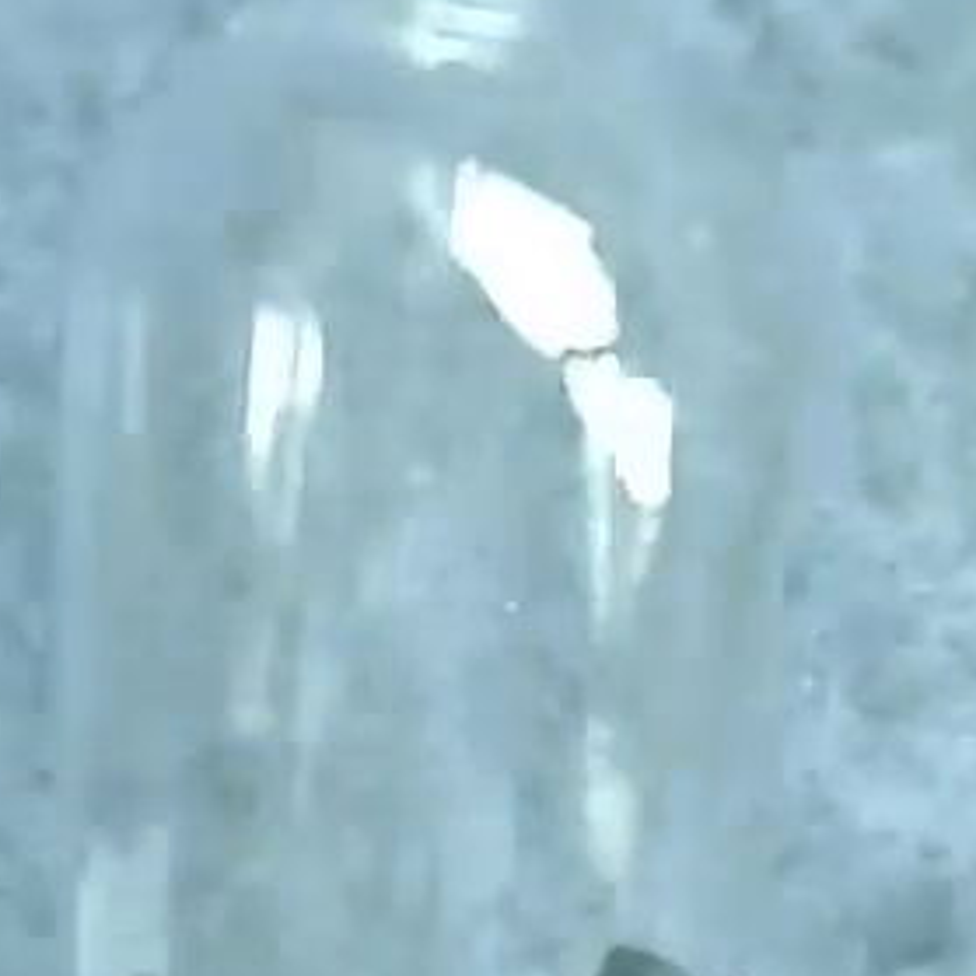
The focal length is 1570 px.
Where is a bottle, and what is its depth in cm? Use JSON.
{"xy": [435, 390], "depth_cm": 13.7}
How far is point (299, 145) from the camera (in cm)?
13.7
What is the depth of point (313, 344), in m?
0.14
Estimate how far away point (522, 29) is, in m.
0.13
